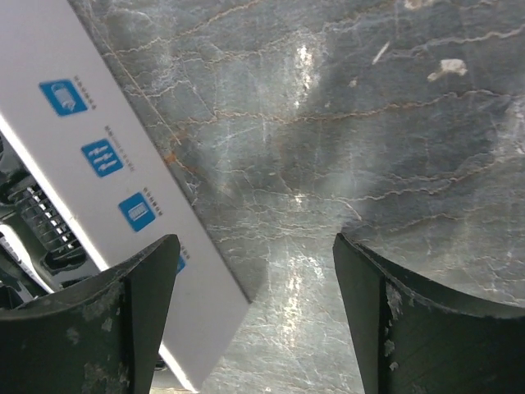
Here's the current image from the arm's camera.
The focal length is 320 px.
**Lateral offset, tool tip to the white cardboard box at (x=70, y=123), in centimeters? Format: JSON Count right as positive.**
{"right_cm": -8.1}

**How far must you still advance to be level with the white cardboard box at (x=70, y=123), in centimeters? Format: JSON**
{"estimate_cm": 3.4}

